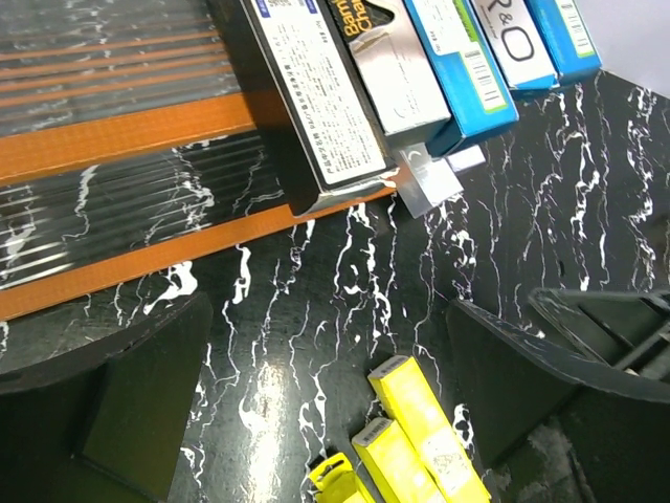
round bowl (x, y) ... No round bowl visible
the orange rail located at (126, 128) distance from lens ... 21.0 centimetres
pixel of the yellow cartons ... (419, 435)
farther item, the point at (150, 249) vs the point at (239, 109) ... The point at (150, 249)
